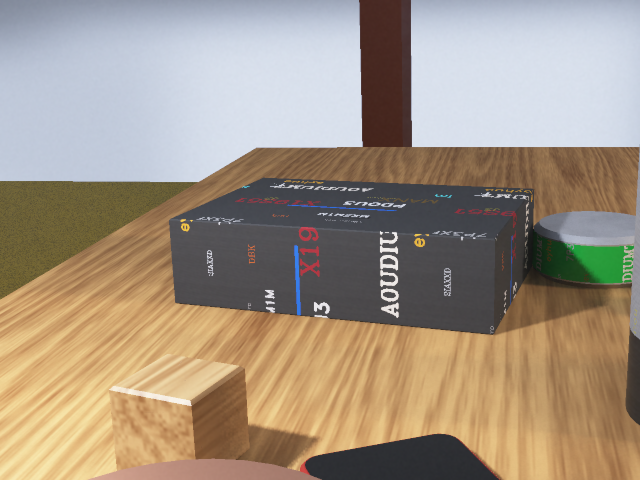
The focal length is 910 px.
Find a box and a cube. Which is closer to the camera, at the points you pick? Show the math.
Box: at (358, 252), depth ≈ 54.4 cm
Cube: at (180, 412), depth ≈ 35.8 cm
Compare the depths: 35.8 < 54.4
Closer: cube
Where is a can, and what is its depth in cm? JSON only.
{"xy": [585, 249], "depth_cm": 59.5}
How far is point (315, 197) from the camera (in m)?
0.64
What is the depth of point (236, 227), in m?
0.57
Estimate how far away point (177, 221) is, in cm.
58.5
